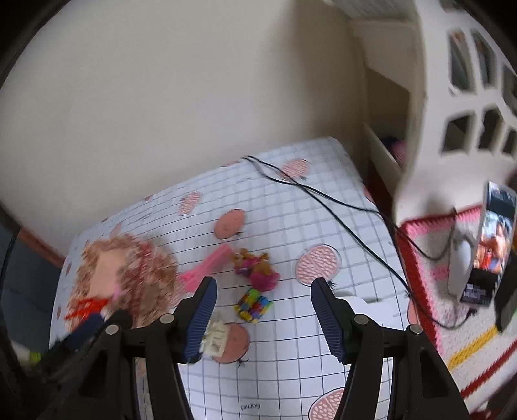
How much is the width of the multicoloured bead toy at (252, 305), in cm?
roughly 3.6 cm
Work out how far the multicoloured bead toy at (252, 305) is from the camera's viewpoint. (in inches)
roughly 9.6 in
